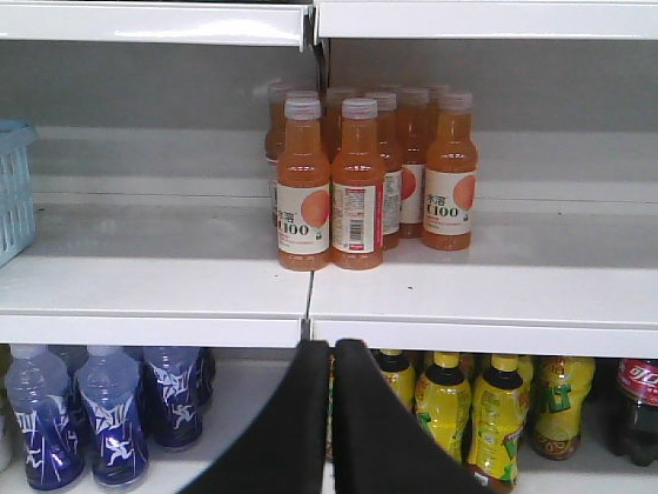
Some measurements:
Q1. Which sits closer to the camera, the point at (89, 39) or the point at (562, 420), in this frame?
A1. point at (89, 39)

Q2. Which sits closer to the camera, the point at (52, 276) or the point at (141, 367), in this frame?
A2. point at (52, 276)

Q3. What's the depth to the point at (609, 382), in inches? Leave out the unit.
A3. 34.1

